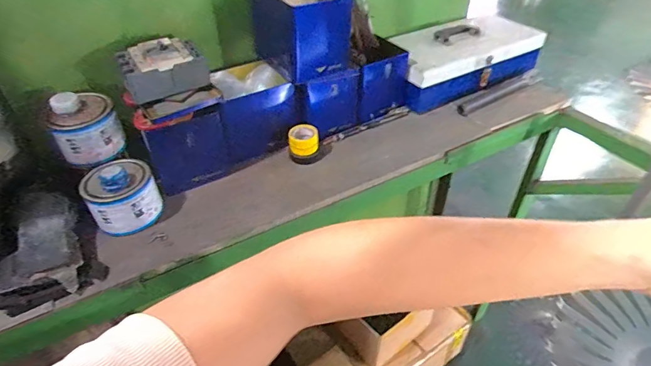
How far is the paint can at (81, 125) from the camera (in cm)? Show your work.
Edge pixels: (48, 129), (123, 129)
Actual span ≈ 12.4 cm
Span in pixels = 123 − 48 = 75 px
Focal length ≈ 410 px
Distance from the camera = focal length × actual span ÷ span in pixels = 410 × 12.4 ÷ 75 = 67.8 cm
